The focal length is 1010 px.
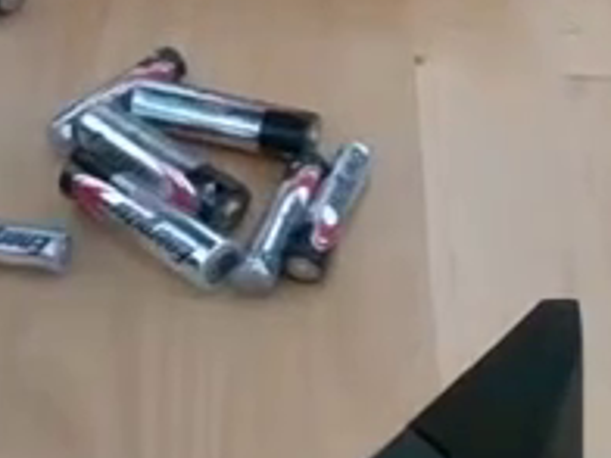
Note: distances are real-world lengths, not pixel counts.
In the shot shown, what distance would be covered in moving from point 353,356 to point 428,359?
0.057ft

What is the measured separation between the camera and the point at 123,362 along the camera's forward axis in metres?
0.245

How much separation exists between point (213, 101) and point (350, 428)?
0.104m

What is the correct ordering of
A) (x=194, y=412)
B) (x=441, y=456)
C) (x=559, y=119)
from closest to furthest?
(x=441, y=456) < (x=194, y=412) < (x=559, y=119)

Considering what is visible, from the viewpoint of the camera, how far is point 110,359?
0.805ft

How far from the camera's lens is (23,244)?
10.24 inches

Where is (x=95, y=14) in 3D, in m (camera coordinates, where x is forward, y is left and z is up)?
(0.331, 0.062, 0.066)

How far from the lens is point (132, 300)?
0.842 ft

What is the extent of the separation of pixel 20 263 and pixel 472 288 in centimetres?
10.6

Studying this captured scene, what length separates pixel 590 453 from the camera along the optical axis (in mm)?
221

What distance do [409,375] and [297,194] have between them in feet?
0.189

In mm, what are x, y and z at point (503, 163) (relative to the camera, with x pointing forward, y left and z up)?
(282, -55, 18)

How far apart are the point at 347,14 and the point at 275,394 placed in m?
0.142

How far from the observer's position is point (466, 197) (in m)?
0.274

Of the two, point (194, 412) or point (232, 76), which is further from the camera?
point (232, 76)

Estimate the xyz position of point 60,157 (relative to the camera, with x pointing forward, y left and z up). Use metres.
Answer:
(0.290, 0.061, 0.019)

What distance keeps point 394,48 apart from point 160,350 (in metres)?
0.124

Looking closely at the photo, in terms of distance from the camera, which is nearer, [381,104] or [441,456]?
[441,456]

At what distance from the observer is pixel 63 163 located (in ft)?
0.942

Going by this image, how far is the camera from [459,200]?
0.274m

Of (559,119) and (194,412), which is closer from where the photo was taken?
(194,412)

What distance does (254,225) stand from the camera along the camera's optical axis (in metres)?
0.270

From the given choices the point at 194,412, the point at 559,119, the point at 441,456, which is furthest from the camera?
the point at 559,119
